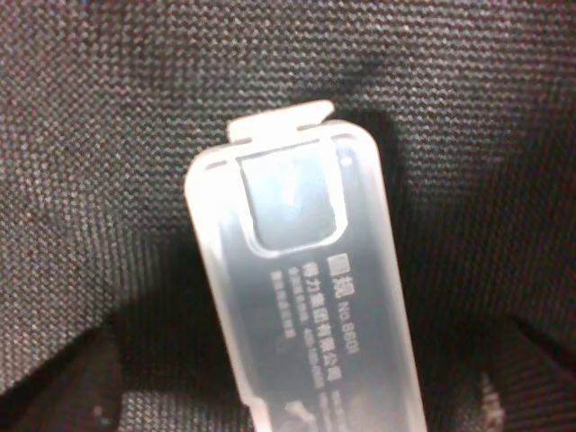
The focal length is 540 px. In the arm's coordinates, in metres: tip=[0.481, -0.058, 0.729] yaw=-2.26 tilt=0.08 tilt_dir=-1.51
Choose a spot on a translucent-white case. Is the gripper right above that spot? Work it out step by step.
Translucent-white case: pixel (306, 298)
Where the gripper would land: (308, 352)
Offset right in the image: about -0.002 m
Offset up in the image: about 0.026 m
Image right, in the arm's axes = (cos(yaw), sin(yaw)) = (cos(-2.26), sin(-2.26)) = (-0.636, -0.772)
Image up, in the arm's axes = (-sin(yaw), cos(yaw)) = (0.772, -0.636)
Move = offset right * image right + offset up * image up = -0.002 * (-0.636, -0.772) + 0.026 * (0.772, -0.636) = (0.021, -0.015) m
New position = tip + move = (0.481, -0.058) + (0.021, -0.015) = (0.502, -0.073) m
Length of the move = sqrt(0.021^2 + (-0.015)^2) = 0.026 m
Lined up (within 0.02 m)? 0.026 >= 0.02, so no
